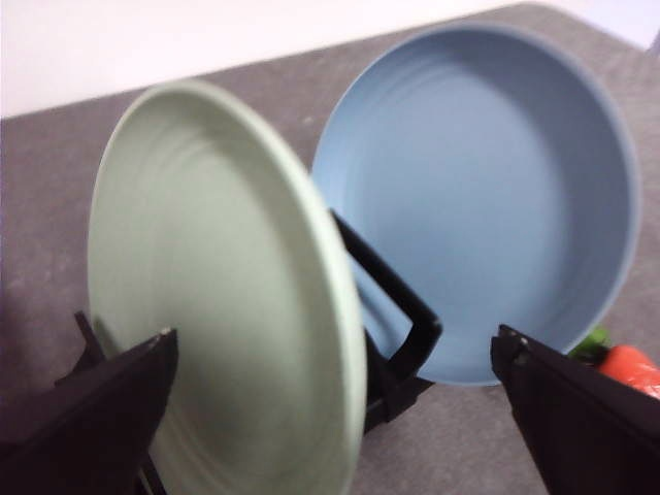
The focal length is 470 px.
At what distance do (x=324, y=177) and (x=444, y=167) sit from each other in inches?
3.45

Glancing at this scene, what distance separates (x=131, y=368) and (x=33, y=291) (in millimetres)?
315

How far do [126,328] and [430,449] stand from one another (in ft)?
0.63

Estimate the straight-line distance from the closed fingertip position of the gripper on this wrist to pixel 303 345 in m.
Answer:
0.04

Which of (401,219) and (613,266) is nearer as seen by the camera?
(613,266)

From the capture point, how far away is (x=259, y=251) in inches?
7.08

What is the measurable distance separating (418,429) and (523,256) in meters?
0.13

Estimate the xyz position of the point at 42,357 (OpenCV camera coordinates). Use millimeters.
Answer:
(-193, 71, 307)

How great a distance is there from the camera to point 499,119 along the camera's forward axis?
27.5 cm

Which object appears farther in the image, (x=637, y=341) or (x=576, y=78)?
(x=637, y=341)

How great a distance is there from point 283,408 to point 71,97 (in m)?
0.47

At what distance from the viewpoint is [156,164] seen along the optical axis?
21.6 centimetres

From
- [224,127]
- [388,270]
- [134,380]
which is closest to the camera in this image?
[134,380]

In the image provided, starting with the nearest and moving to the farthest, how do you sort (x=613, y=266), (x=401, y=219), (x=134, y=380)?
(x=134, y=380), (x=613, y=266), (x=401, y=219)

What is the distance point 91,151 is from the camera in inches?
17.87

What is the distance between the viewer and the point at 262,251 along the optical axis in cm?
17.9

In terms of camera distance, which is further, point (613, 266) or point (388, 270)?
point (388, 270)

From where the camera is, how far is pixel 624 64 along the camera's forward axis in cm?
70.0

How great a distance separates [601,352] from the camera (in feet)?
1.01

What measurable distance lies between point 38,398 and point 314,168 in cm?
28.0

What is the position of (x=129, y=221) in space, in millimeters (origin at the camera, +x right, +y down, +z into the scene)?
(-105, -14, 238)

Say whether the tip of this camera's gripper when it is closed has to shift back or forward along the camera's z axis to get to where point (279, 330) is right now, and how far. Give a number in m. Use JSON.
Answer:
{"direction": "forward", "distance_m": 0.042}

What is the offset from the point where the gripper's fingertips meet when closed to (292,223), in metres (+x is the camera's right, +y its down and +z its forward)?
(-0.016, -0.036, 0.030)

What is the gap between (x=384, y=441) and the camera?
0.29 metres

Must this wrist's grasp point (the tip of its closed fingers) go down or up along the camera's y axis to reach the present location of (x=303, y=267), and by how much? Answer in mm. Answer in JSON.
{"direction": "up", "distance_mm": 20}

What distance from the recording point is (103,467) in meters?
0.07

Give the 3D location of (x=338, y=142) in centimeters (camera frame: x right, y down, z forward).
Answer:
(0.1, -7.6, 33.7)
